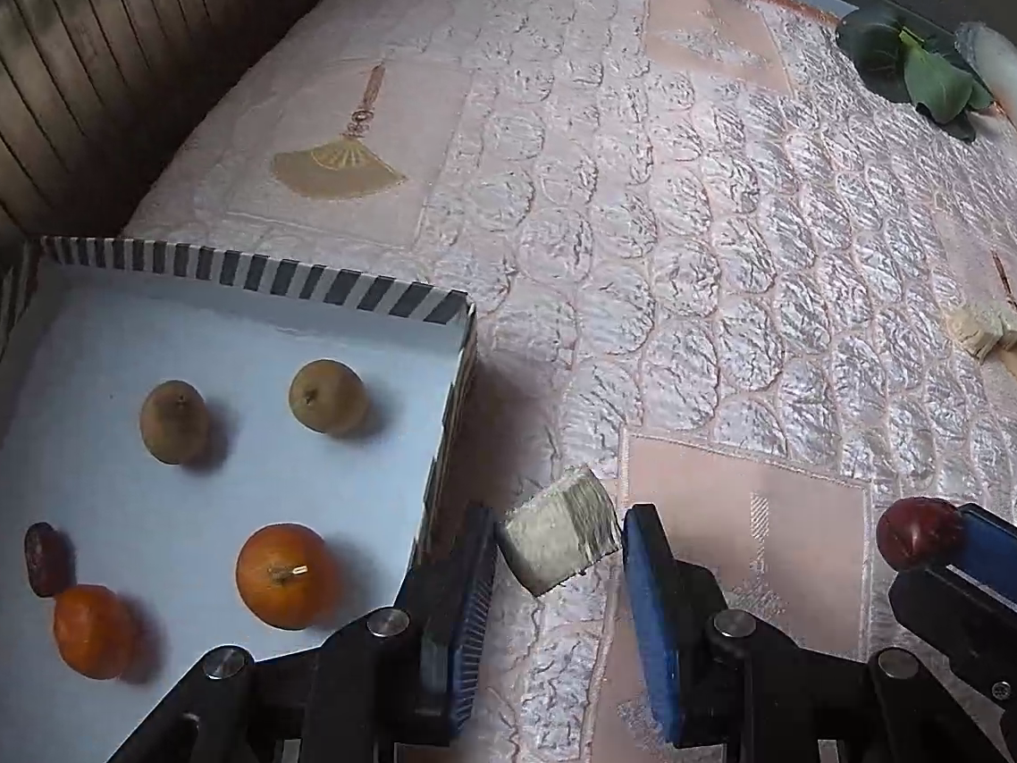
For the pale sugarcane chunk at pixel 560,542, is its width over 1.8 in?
no

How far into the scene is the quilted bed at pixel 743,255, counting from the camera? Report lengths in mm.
Estimated at 225 mm.

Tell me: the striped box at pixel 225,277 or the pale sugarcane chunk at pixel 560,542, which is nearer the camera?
Pretty sure it's the pale sugarcane chunk.

